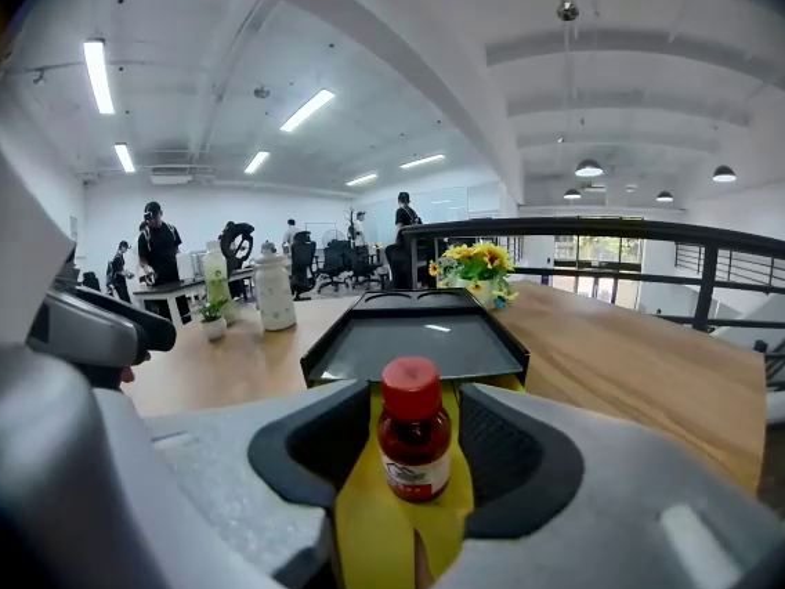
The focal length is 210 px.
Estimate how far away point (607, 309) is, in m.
0.420
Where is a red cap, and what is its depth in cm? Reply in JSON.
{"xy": [408, 378], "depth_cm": 9.8}
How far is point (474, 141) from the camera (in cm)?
221.6
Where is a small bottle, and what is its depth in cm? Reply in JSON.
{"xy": [413, 433], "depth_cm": 9.2}
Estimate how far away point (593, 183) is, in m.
4.328
